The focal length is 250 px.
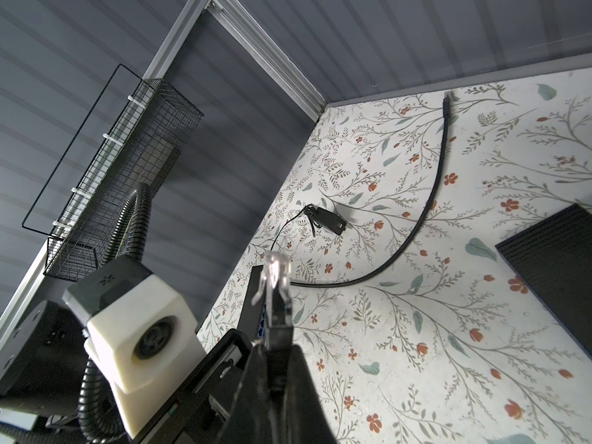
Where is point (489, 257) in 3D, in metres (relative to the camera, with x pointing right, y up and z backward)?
(0.202, -0.035, -0.278)

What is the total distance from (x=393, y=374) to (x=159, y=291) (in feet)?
0.942

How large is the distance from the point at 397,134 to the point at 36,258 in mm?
747

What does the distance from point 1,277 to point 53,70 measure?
0.397 metres

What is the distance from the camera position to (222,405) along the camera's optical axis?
12.9 centimetres

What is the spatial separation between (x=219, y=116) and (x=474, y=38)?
511mm

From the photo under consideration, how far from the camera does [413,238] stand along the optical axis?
1.132 ft

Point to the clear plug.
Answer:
(276, 276)

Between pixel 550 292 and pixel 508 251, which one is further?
pixel 508 251

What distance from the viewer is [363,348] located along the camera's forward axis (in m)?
0.329

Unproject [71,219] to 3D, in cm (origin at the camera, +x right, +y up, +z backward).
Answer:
(-47.3, 0.5, -49.1)

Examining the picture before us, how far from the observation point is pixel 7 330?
1.566 ft

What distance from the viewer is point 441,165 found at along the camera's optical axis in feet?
1.158

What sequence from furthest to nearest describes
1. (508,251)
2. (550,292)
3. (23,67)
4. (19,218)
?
(19,218) → (23,67) → (508,251) → (550,292)

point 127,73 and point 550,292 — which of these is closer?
point 550,292

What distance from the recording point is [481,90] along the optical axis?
365 mm

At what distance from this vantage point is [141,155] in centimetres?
52.4

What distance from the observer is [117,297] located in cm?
9.5
